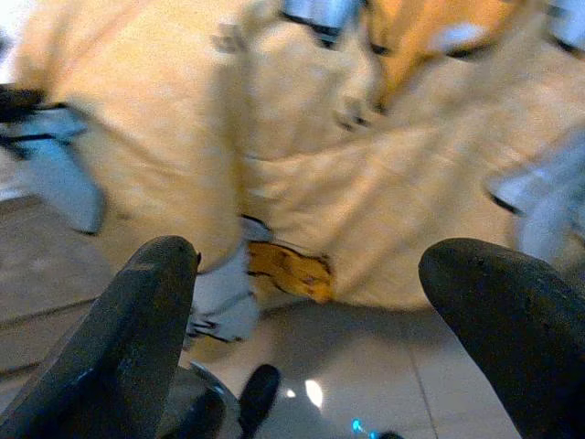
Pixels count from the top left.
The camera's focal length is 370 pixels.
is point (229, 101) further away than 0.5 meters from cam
No.

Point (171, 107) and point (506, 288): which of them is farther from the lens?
Point (171, 107).

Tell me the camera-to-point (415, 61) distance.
0.291 meters.

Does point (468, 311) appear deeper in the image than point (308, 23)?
No.

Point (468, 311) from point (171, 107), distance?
0.281 meters.

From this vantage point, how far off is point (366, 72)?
0.298 meters.

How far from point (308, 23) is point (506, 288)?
0.276 meters.

